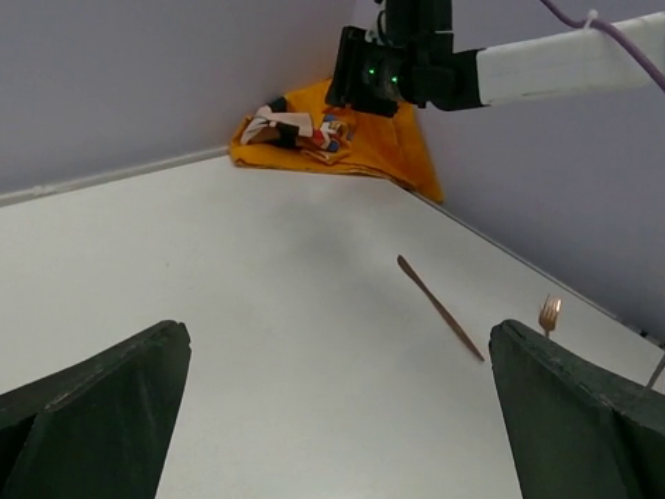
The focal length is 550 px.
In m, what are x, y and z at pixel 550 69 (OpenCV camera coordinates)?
(0.193, -0.159, 0.482)

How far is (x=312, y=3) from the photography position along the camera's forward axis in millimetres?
910

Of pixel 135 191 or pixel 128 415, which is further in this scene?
pixel 135 191

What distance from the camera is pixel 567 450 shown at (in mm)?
94

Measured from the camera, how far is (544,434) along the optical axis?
0.11 m

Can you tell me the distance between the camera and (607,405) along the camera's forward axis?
0.08 metres

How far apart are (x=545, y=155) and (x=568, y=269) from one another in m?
0.18

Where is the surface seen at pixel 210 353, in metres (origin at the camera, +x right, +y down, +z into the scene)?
(-0.123, 0.105, 0.562)

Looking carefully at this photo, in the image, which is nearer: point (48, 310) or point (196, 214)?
point (48, 310)

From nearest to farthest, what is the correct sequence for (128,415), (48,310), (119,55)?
(128,415), (48,310), (119,55)

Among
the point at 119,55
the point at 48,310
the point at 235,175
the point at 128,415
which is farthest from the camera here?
the point at 235,175

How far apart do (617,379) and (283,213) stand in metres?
0.73

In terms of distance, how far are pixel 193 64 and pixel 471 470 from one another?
65.4 centimetres

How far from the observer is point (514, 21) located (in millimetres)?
807

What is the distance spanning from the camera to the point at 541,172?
2.777 ft

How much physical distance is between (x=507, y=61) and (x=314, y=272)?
1.126 ft

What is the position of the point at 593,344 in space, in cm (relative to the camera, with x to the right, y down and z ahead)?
(35.1, 12.8, 71.7)

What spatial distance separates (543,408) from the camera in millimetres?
107

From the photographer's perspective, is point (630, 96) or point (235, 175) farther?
point (235, 175)

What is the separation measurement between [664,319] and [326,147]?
1.974ft

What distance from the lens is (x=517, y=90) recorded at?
1.675 feet

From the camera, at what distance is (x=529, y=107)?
0.83 metres

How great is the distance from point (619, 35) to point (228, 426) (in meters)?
0.46
